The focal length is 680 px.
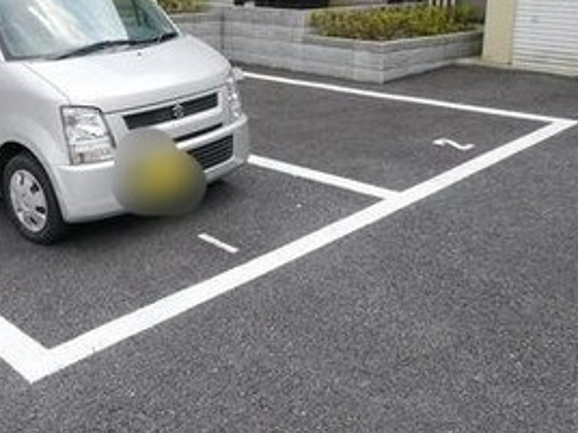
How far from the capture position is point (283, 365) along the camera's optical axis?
10.0 ft

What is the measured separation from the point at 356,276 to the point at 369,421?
3.88 ft

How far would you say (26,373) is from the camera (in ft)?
9.67

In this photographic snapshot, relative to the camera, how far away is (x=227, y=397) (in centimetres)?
284

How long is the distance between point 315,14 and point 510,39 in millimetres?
2744

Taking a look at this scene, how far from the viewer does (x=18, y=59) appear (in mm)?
3918

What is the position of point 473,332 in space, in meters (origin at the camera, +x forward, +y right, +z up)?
(3.34, 0.84, -0.53)

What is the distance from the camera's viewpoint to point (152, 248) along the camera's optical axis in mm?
4086

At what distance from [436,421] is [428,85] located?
654 cm

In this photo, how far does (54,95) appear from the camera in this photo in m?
3.68

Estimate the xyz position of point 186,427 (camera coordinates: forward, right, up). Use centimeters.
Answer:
(267, -39, -79)

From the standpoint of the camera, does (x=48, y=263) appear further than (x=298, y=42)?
No

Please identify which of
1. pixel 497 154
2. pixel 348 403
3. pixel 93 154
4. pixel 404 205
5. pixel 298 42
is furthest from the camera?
pixel 298 42

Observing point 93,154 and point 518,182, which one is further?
point 518,182

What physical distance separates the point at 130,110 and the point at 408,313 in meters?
1.87

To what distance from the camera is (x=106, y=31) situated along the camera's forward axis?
4348 millimetres

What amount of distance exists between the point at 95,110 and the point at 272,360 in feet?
5.60

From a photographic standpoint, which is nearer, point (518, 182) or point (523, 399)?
point (523, 399)

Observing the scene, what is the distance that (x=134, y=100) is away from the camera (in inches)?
152

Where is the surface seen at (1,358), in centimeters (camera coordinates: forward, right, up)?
(305, -129, -63)

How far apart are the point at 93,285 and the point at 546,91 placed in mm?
6554

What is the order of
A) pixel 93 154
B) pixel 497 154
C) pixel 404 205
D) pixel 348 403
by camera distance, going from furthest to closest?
pixel 497 154 > pixel 404 205 > pixel 93 154 > pixel 348 403

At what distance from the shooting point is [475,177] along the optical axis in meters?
5.41
